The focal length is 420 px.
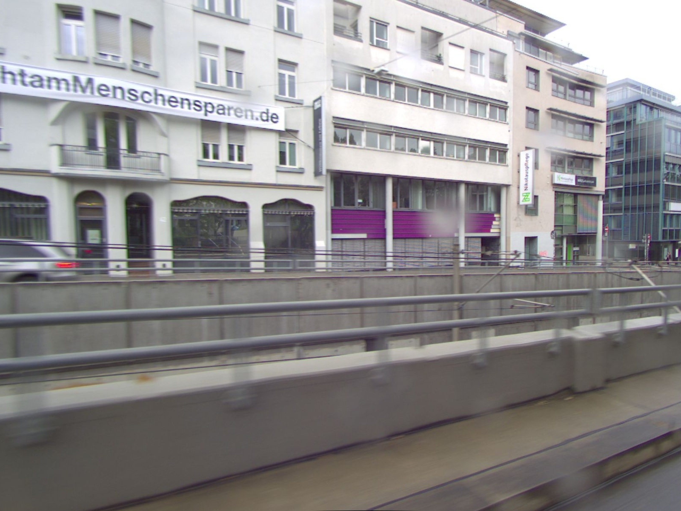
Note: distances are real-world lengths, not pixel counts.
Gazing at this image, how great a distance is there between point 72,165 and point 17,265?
34.8 feet

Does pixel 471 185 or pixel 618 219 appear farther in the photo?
pixel 618 219

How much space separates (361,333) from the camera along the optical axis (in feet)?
41.0

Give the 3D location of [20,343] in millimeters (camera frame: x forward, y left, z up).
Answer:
(8822, 6370, -1686)

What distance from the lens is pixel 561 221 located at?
36.3 meters

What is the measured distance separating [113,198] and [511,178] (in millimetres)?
26579

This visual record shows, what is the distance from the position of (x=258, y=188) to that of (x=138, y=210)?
20.0 feet

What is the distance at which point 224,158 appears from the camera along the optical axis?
2141cm

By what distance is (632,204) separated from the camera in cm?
4618

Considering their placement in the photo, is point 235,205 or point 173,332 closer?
point 173,332

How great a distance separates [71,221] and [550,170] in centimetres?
3326

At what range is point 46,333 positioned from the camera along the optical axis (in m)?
9.00

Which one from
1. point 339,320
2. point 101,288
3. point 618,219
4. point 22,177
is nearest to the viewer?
point 101,288

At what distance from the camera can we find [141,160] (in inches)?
772

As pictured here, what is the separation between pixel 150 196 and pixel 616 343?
19.5 m

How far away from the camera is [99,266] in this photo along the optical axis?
956 centimetres

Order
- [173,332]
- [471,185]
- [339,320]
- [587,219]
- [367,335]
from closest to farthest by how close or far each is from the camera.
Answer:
[173,332] → [339,320] → [367,335] → [471,185] → [587,219]

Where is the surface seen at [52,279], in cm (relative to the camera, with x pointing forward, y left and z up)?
(1096, 715, -57)

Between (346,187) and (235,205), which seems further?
(346,187)

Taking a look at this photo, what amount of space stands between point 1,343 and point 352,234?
19109mm

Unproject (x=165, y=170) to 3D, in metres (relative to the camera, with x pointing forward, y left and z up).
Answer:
(19.86, 7.99, 3.72)

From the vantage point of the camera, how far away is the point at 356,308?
12.3 metres

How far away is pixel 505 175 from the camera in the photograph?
31.3 metres
